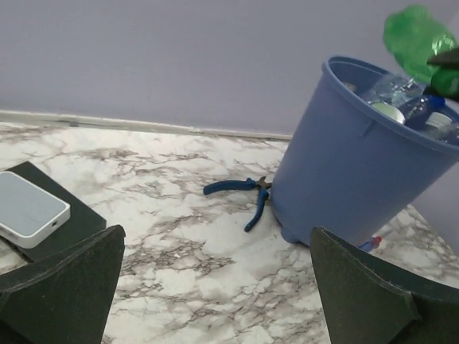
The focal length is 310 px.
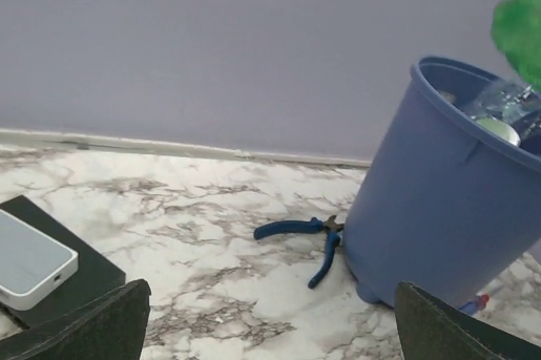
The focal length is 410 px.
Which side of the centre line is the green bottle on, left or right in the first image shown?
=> right
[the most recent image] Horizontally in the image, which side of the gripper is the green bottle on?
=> right
